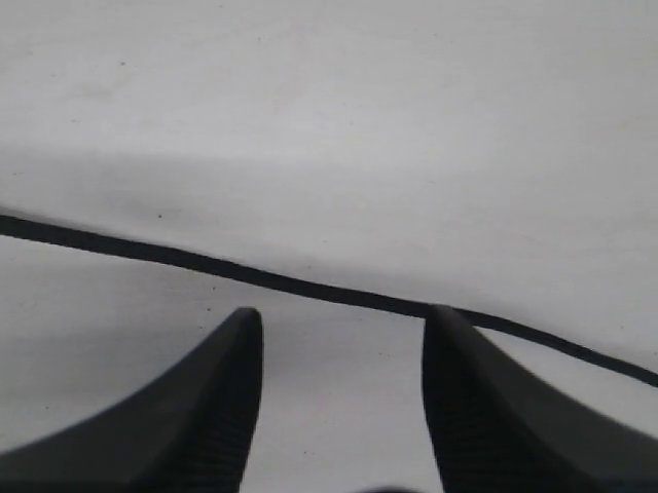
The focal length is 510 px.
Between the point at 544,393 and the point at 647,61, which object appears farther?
the point at 647,61

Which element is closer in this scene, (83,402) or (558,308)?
(83,402)

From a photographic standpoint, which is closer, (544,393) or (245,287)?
(544,393)

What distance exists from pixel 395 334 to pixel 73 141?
16.0 cm

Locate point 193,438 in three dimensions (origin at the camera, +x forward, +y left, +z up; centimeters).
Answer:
(6.6, 1.7, -2.7)

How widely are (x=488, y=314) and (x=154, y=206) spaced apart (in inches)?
6.66

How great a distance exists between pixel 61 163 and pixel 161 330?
0.245ft

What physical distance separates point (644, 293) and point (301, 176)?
21.2 centimetres

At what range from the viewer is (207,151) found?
0.206 m

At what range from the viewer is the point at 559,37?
25.6 centimetres

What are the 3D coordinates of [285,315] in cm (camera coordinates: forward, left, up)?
(22.4, 1.9, -3.9)

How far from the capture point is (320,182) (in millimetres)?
223

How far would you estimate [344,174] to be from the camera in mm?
227

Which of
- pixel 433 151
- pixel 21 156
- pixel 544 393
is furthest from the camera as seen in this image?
pixel 433 151

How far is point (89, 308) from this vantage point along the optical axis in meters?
0.197

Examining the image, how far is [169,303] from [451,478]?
5.56 inches

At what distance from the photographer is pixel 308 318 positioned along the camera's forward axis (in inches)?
8.95

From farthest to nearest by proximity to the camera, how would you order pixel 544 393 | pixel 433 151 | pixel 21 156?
pixel 433 151 → pixel 21 156 → pixel 544 393

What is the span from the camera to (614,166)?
0.902 ft

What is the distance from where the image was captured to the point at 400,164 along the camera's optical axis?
9.25 inches

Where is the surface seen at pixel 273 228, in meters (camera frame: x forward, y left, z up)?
(0.218, 0.023, -0.001)

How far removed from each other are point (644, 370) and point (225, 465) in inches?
11.58

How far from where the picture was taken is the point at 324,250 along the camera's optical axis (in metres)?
0.226
